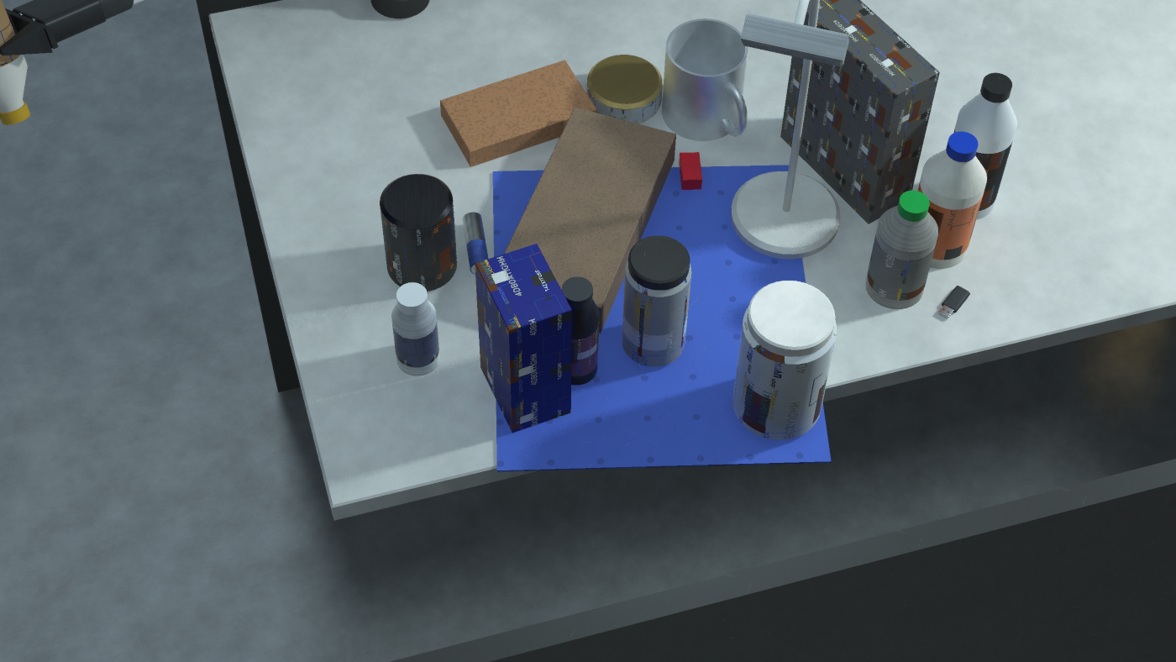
Question: Give an estimate of the distance between the can at <419, 231> and the point at <793, 120>. Measure in feet.
Answer: 1.5 feet

Question: Depth reading at the point at <793, 120> in feet?
Answer: 6.7 feet

Question: What's the camera depth reading for the can at <419, 231> in feet?
Answer: 6.1 feet

Question: Camera-wise, the point at <295, 121> or the jar at <784, 359>, which is closer?
Answer: The jar at <784, 359>

Question: the point at <590, 475> vs the bottle at <415, 331>, which is further away
Answer: The point at <590, 475>

Question: Estimate how far the block at <690, 170> lies from the bottle at <415, 331> in the physical scene. Measure in feet.
Answer: 1.3 feet

Question: What distance is the block at <690, 170> from the camera at in feet?
Answer: 6.7 feet

